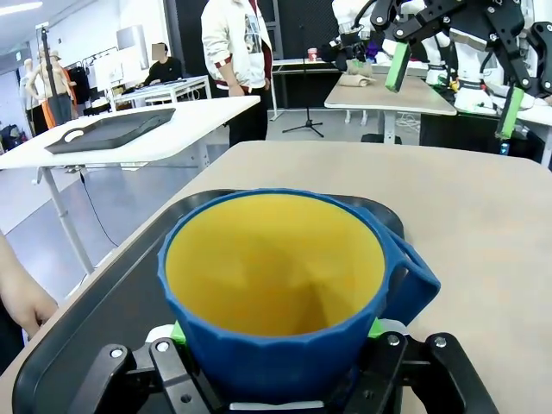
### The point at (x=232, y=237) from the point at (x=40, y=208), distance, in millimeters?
3370 mm

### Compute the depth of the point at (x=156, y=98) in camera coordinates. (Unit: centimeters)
333.7 cm

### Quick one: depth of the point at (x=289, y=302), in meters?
0.149 m

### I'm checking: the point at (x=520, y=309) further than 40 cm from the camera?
No

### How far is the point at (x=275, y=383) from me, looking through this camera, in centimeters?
8.2 cm

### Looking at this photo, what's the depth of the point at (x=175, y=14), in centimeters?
405.1 cm

